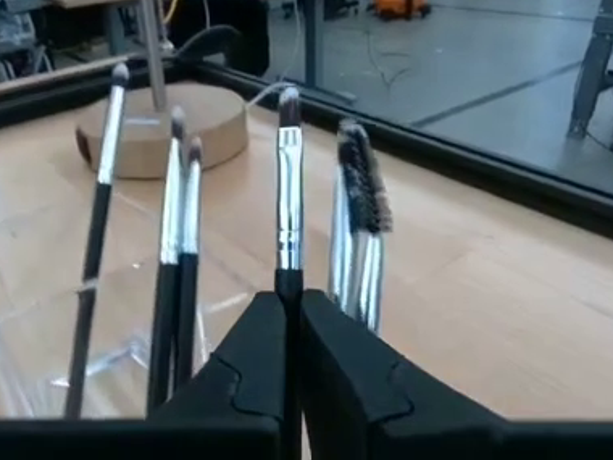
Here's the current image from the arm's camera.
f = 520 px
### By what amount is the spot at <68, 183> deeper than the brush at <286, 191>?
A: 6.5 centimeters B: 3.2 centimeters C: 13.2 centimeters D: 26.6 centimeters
D

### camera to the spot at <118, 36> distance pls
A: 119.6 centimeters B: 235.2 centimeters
B

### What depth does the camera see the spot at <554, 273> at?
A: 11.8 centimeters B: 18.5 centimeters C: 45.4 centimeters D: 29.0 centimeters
D

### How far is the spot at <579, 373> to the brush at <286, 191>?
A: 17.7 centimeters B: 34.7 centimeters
A

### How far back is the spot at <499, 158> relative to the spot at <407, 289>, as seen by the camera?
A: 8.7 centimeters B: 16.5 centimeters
A

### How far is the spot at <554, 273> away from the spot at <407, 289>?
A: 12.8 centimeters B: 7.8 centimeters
B

